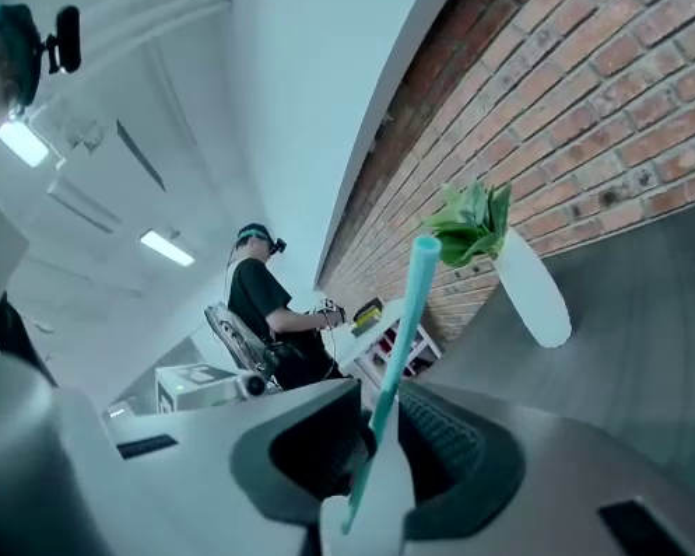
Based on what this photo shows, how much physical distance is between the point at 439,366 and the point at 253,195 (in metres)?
3.673

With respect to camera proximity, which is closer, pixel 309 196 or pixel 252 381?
pixel 252 381

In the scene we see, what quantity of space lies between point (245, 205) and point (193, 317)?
229.6 centimetres

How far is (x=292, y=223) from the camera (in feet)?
7.194

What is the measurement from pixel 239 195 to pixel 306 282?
1.875 metres

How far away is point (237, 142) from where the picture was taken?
7.074 ft

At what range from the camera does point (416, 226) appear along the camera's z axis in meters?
0.892

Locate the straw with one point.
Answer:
[389, 380]

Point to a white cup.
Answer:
[374,541]

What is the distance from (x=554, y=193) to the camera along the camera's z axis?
0.356 metres

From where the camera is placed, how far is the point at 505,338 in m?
0.352

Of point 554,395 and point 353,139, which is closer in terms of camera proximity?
point 554,395

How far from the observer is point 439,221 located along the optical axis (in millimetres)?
282

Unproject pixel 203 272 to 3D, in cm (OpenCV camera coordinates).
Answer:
(-282.5, -10.8, 381.5)

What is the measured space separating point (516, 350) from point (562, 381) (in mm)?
121

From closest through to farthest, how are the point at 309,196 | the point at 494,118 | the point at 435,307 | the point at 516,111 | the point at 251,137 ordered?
the point at 516,111, the point at 494,118, the point at 435,307, the point at 309,196, the point at 251,137

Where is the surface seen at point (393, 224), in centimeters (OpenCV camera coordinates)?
(22.8, -26.9, 102.5)

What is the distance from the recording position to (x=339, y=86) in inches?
22.35

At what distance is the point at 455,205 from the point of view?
0.287 meters
